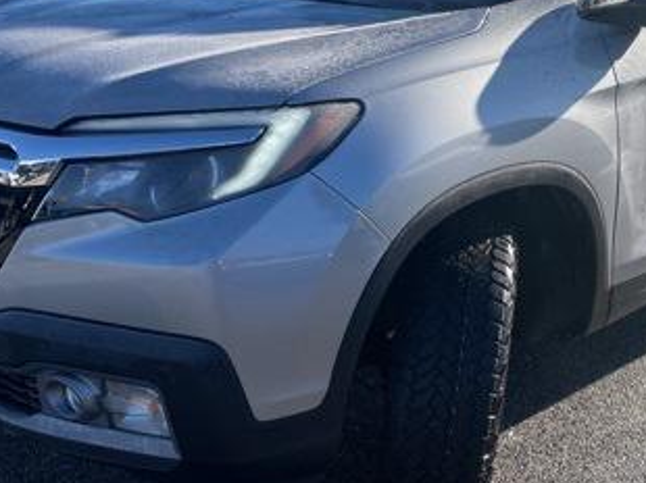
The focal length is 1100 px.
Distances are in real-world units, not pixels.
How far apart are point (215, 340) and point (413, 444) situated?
62cm

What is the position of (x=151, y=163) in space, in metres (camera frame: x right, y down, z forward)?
(-0.34, -0.16, 2.21)

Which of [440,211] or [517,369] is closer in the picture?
[440,211]

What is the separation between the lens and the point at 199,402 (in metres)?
2.19

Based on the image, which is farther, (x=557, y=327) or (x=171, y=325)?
(x=557, y=327)

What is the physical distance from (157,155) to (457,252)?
2.43ft

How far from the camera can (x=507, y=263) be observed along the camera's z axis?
2572 mm

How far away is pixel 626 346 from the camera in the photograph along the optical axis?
3.93 metres

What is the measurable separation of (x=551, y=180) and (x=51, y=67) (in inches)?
46.6

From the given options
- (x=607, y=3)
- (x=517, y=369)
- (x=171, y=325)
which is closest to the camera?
(x=171, y=325)

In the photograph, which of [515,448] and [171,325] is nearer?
[171,325]

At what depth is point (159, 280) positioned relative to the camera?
84.7 inches

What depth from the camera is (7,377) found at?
2.40 m

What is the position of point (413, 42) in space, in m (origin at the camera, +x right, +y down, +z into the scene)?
(0.21, -0.46, 2.49)

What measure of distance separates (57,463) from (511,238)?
56.6 inches

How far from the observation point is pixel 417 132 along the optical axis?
2.32m

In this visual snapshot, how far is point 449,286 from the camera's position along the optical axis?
98.0 inches

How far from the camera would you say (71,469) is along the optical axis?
312 cm

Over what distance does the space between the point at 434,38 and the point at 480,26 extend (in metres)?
0.15

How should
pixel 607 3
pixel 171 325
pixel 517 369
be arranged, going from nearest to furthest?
pixel 171 325 → pixel 607 3 → pixel 517 369

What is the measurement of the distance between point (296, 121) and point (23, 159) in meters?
0.57

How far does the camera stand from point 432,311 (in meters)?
2.48

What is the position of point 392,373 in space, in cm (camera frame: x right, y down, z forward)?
(16, 30, 252)
